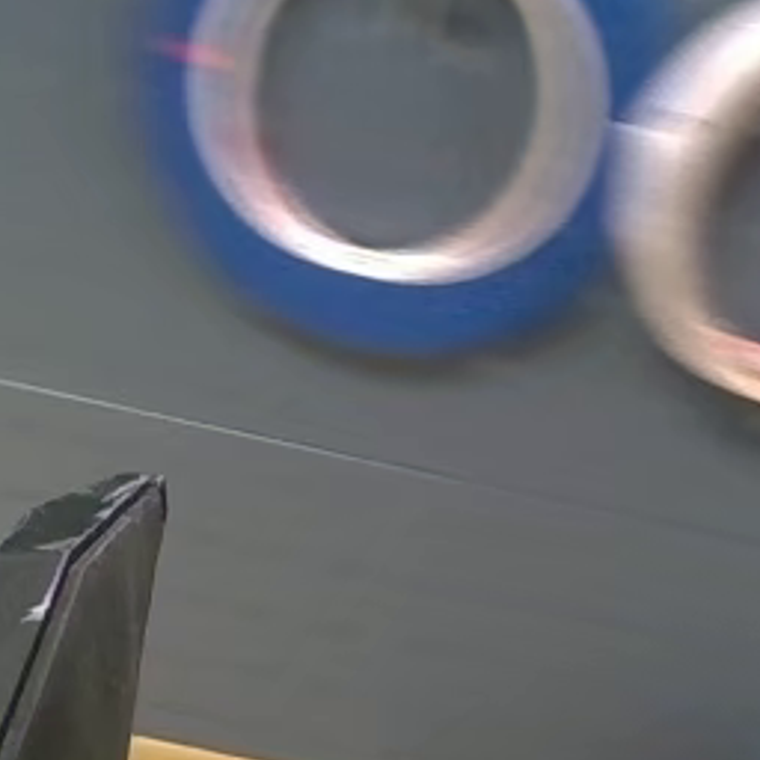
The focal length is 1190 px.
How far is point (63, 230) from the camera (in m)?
0.230
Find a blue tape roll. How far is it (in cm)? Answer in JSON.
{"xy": [363, 313], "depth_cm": 22.9}
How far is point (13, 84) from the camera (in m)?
0.216
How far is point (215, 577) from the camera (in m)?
0.272
